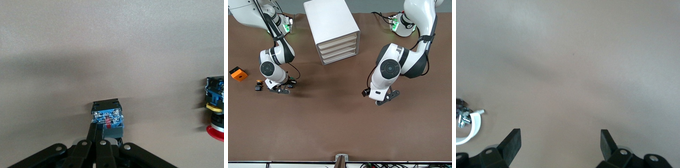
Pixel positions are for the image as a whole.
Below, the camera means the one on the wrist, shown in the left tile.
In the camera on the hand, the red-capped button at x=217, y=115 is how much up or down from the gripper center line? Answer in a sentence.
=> Shift 0.012 m up to line up.
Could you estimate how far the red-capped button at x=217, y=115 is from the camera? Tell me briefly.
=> Approximately 0.177 m.
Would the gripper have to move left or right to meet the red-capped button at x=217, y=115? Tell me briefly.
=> Right, I think.
